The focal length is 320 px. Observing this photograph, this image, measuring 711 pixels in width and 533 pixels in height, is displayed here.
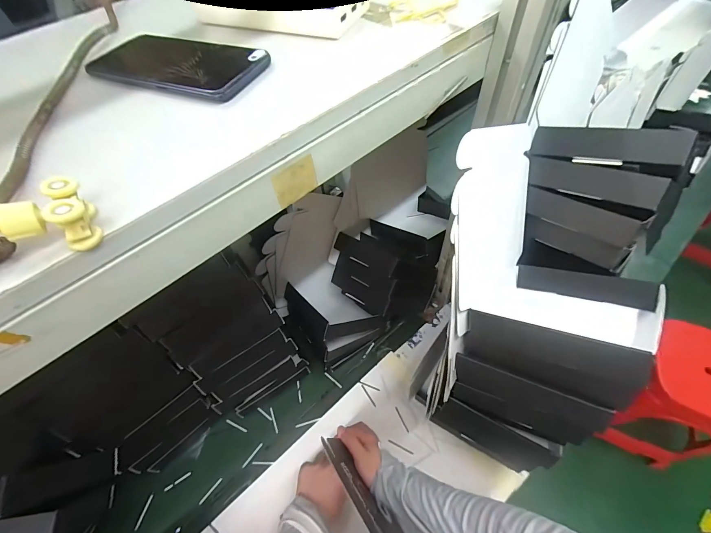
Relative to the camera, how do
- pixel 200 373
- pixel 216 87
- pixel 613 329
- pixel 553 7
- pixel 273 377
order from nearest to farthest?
pixel 216 87
pixel 553 7
pixel 613 329
pixel 200 373
pixel 273 377

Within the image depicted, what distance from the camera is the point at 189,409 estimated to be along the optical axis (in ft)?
1.930

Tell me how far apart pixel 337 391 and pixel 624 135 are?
623 mm

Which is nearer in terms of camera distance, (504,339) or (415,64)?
(415,64)

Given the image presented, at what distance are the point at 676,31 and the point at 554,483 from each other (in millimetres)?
2033

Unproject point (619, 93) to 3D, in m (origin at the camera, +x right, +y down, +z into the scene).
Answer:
(0.495, -0.324, 0.605)

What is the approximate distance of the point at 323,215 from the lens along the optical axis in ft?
2.063

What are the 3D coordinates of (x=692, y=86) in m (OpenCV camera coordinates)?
(1.008, -0.538, 0.967)

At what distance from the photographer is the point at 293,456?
24.38 inches

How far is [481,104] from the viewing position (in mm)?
373

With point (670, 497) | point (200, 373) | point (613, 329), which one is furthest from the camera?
point (670, 497)

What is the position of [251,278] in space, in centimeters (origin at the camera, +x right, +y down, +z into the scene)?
(-16.3, 1.9, 50.5)

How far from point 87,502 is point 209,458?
0.630 feet

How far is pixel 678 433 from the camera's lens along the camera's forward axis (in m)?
1.194

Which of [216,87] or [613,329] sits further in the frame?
[613,329]

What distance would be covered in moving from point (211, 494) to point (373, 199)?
660mm

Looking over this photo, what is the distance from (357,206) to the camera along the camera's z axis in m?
0.667

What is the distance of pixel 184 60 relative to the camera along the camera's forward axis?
11.09 inches

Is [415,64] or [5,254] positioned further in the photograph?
[415,64]

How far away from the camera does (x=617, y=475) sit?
4.088 feet

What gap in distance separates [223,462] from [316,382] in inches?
9.10

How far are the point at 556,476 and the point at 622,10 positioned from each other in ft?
7.644

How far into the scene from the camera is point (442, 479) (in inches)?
23.39
